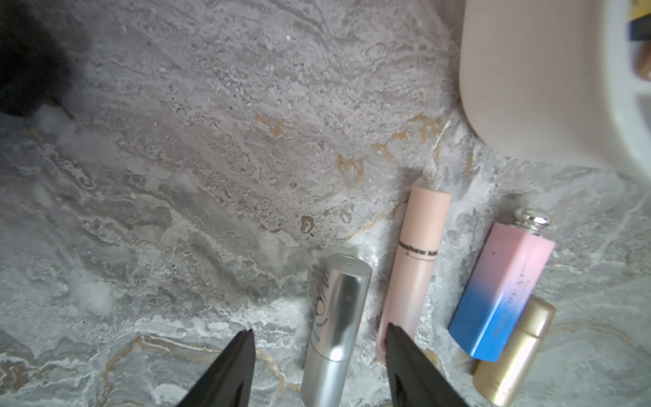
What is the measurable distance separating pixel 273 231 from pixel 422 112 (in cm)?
9.2

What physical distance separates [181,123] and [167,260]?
0.06 m

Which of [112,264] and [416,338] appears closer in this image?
[112,264]

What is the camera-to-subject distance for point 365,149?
112 millimetres

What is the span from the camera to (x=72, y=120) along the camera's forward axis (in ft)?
0.31

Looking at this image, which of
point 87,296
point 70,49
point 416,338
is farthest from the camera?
point 416,338

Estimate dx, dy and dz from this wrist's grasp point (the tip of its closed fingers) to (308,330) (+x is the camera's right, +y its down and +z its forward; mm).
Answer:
(-6, 14, 33)

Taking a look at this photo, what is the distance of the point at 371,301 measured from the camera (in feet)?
0.43

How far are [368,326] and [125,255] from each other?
0.13 meters

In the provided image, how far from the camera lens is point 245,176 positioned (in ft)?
0.35

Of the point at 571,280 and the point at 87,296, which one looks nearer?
the point at 87,296

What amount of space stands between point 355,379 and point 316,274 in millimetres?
71

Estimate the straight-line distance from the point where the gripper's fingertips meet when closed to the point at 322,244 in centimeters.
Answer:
4.1

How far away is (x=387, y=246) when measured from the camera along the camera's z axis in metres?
0.12

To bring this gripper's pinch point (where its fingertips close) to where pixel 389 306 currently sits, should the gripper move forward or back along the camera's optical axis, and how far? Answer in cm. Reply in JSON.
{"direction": "forward", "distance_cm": 2.6}

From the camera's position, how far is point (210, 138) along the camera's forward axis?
0.10 meters

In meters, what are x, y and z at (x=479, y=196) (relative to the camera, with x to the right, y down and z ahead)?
(0.087, -0.006, 0.124)

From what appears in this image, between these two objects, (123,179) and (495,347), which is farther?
(495,347)

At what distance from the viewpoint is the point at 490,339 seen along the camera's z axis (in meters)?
0.12

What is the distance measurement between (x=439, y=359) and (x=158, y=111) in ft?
0.66

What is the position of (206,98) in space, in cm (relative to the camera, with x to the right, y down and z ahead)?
(-4.9, -4.5, 9.9)

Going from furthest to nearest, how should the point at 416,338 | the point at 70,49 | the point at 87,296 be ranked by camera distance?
the point at 416,338 > the point at 87,296 > the point at 70,49

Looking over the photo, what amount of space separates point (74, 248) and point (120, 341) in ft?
0.16

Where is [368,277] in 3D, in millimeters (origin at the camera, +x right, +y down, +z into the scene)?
(23, 30, 107)

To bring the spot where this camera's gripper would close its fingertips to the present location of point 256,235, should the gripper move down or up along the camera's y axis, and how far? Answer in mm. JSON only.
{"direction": "up", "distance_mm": 37}

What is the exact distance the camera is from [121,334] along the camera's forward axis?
0.12 meters

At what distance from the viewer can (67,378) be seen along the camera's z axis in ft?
0.39
